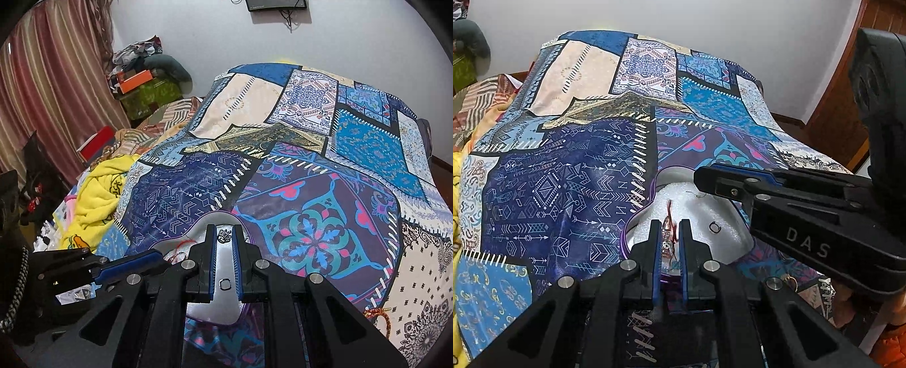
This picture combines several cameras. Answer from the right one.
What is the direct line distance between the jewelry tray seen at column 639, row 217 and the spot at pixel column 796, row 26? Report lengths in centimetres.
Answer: roughly 186.5 cm
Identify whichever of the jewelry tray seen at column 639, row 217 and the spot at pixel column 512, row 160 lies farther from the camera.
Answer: Looks like the spot at pixel column 512, row 160.
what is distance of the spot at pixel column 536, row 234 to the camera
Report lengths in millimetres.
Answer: Looks like 141 mm.
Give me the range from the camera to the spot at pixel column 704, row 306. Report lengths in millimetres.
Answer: The depth is 68 mm.
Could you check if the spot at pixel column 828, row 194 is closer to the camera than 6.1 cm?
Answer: No.
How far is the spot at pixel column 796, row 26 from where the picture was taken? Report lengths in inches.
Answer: Approximately 41.9 in.
